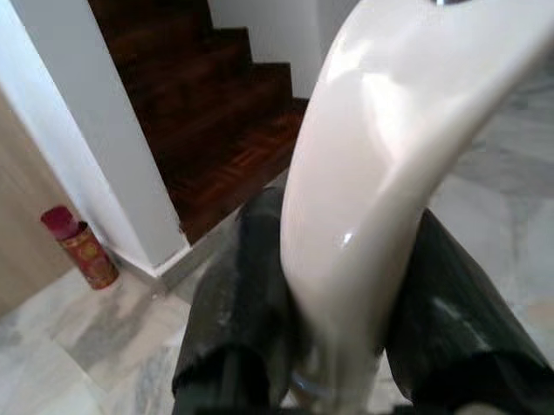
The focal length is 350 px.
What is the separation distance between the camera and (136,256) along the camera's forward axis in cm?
108.8

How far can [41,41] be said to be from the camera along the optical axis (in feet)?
2.349

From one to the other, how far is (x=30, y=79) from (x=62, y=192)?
0.474 meters

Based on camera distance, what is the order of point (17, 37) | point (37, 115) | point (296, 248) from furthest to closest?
1. point (37, 115)
2. point (17, 37)
3. point (296, 248)

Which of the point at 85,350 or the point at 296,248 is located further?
the point at 85,350

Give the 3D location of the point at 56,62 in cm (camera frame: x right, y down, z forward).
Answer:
(-46.8, -30.8, 74.3)

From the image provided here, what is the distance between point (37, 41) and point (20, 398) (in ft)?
2.841

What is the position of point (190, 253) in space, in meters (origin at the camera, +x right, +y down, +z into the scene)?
(-0.274, 0.145, 1.123)

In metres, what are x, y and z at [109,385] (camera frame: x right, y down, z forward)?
(-0.424, 0.451, 0.897)

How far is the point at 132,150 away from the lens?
0.892 metres

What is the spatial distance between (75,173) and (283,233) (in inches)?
42.96

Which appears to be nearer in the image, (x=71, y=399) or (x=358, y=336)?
(x=358, y=336)

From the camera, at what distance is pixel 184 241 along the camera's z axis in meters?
1.107

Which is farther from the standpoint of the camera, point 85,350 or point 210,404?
point 85,350

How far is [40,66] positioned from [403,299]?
2.966 ft

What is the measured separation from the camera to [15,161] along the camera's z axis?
1051 millimetres

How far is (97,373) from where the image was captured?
3.044 feet

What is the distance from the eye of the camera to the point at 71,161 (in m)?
0.944

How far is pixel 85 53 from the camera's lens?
777 millimetres

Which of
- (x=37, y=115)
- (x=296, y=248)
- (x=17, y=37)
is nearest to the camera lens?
(x=296, y=248)

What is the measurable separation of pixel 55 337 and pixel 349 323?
1245 mm

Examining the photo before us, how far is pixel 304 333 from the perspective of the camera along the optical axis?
64 millimetres

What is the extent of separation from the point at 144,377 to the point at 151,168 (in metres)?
0.536
